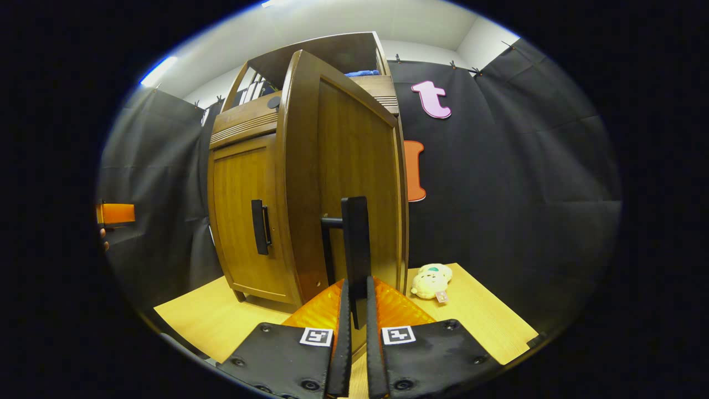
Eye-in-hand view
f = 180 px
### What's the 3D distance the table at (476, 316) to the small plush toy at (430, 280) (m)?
0.256

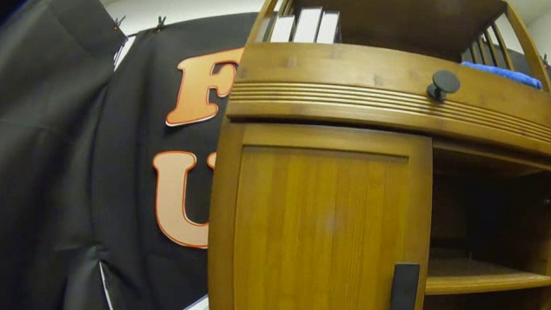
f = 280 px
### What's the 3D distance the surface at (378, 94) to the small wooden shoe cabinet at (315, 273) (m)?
0.273

